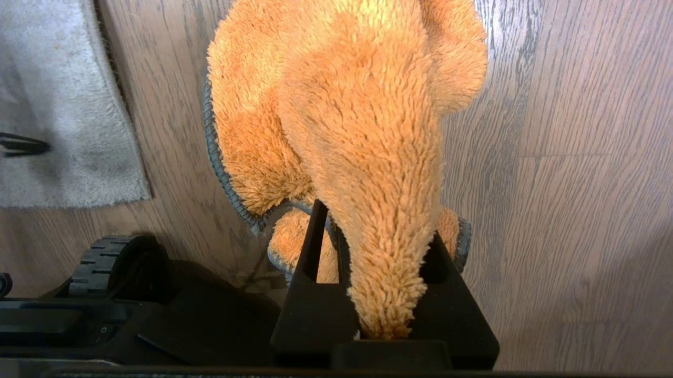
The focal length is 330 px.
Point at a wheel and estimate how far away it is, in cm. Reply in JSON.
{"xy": [120, 272], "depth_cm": 44.5}
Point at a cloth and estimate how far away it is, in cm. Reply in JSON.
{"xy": [61, 103], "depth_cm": 43.6}
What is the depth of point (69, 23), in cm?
39.9
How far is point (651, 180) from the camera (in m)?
0.47
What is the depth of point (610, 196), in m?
0.48
